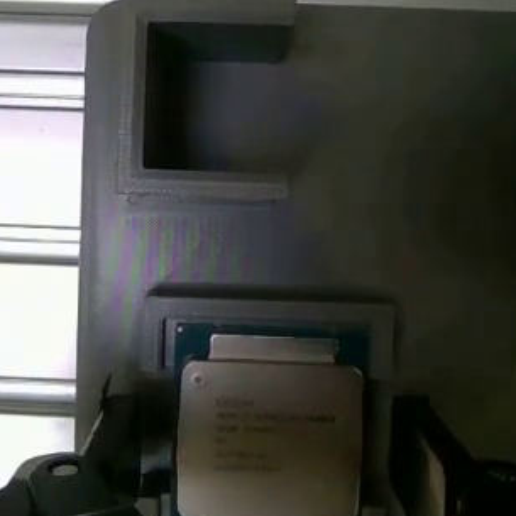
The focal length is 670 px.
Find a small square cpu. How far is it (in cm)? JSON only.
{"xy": [271, 396], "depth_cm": 15.1}
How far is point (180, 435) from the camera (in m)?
0.15
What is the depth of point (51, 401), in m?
0.17
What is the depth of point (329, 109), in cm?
16.3
